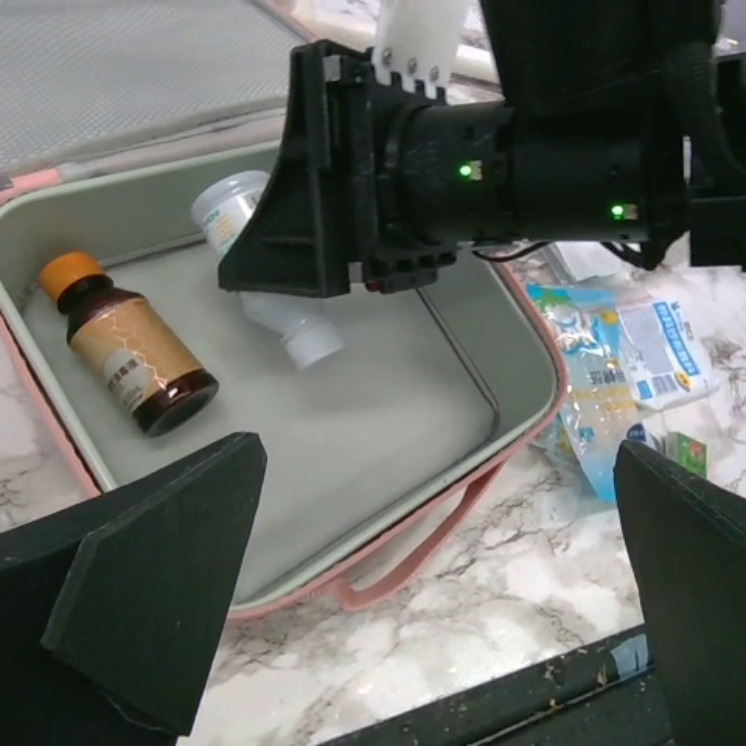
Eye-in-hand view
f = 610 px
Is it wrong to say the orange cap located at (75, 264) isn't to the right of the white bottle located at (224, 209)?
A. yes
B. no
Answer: B. no
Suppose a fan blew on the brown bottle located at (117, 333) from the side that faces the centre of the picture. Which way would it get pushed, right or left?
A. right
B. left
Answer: B. left
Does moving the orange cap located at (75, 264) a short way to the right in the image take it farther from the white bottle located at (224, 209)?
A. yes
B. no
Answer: B. no
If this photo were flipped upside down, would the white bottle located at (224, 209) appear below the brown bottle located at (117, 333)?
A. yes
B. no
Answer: A. yes
